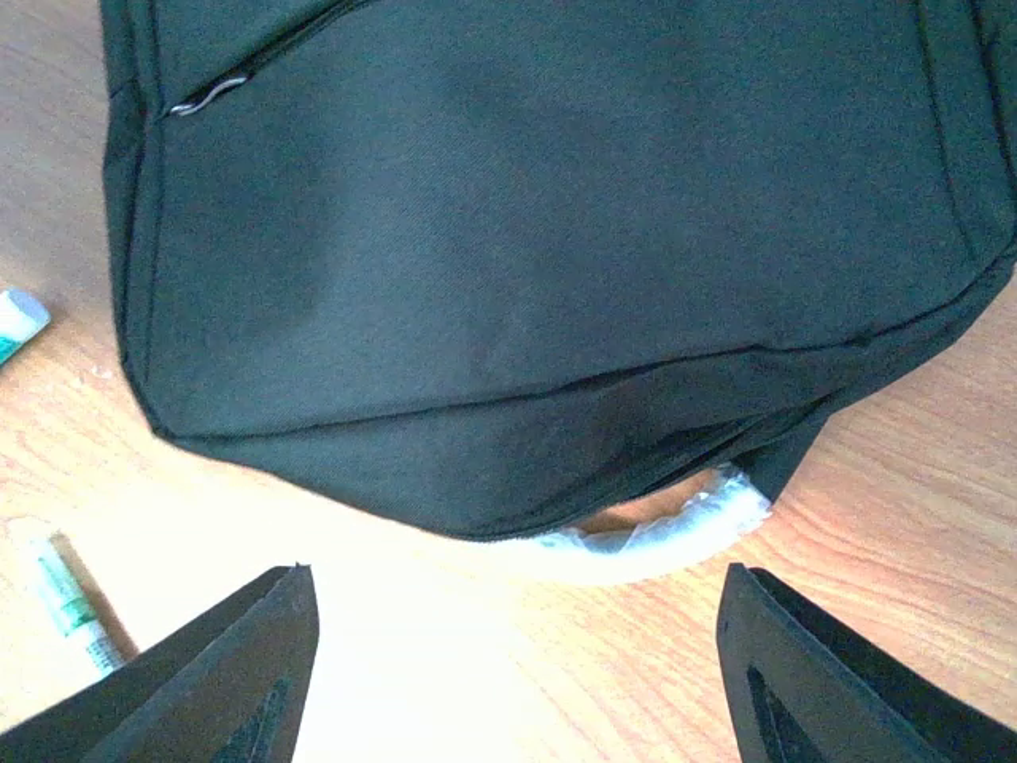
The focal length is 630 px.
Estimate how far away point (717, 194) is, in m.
0.170
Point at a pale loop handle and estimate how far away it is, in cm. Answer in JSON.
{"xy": [728, 509], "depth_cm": 20.9}
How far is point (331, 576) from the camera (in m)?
0.238
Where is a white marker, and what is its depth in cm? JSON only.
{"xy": [23, 313], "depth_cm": 26.1}
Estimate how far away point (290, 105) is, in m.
0.182
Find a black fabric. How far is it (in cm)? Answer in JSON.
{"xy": [493, 269], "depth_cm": 16.6}
